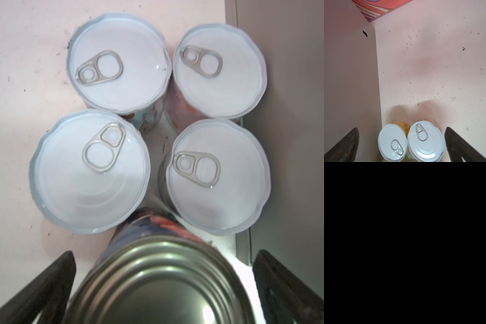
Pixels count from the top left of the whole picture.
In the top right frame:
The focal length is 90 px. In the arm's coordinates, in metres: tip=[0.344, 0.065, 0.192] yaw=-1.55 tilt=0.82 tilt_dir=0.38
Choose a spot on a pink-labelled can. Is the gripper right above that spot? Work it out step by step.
Pink-labelled can: pixel (426, 141)
Where the gripper would land: (421, 118)
Gap right in the picture ≈ 0.014 m
Gap up in the picture ≈ -0.039 m
Picture right, in the arm's axes = (cos(yaw), sin(yaw)) = (cos(-1.55), sin(-1.55)) = (0.021, -1.000)
Picture up, in the arm's axes = (-sin(yaw), cos(yaw)) = (1.000, 0.021)
Move = gap right * picture right + gap up * picture up = 0.014 * (0.021, -1.000) + (-0.039) * (1.000, 0.021) = (-0.039, -0.015) m
Goal = tip + move = (0.344, 0.065) + (-0.039, -0.015) = (0.305, 0.050) m
Distance to move = sqrt((-0.039)^2 + (-0.015)^2) = 0.042 m
Lined up (within 0.02 m)? 0.042 >= 0.02, so no
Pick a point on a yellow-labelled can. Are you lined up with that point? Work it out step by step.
Yellow-labelled can: pixel (392, 143)
Where the gripper would land: (421, 118)
Gap right in the picture ≈ -0.063 m
Gap up in the picture ≈ -0.049 m
Picture right, in the arm's axes = (cos(yaw), sin(yaw)) = (cos(-1.55), sin(-1.55)) = (0.021, -1.000)
Picture up, in the arm's axes = (-sin(yaw), cos(yaw)) = (1.000, 0.021)
Move = gap right * picture right + gap up * picture up = -0.063 * (0.021, -1.000) + (-0.049) * (1.000, 0.021) = (-0.050, 0.062) m
Goal = tip + move = (0.344, 0.065) + (-0.050, 0.062) = (0.294, 0.127) m
Distance to move = sqrt((-0.050)^2 + 0.062^2) = 0.080 m
Lined up (within 0.02 m)? 0.080 >= 0.02, so no
